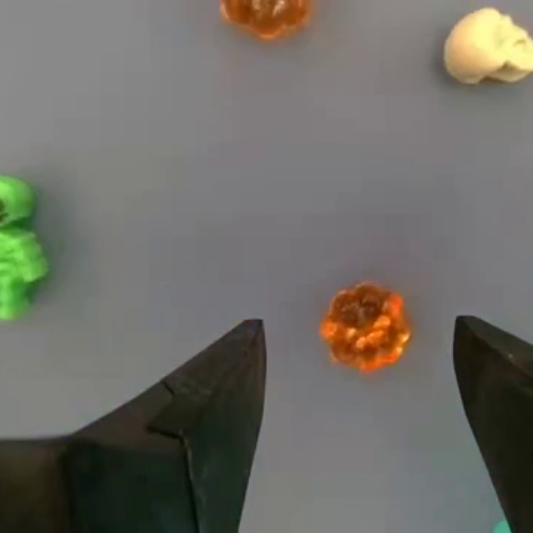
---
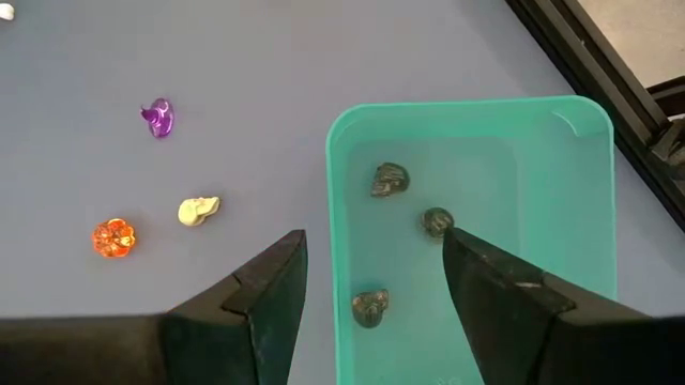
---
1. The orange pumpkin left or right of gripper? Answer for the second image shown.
left
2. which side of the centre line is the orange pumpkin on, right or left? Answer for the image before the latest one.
right
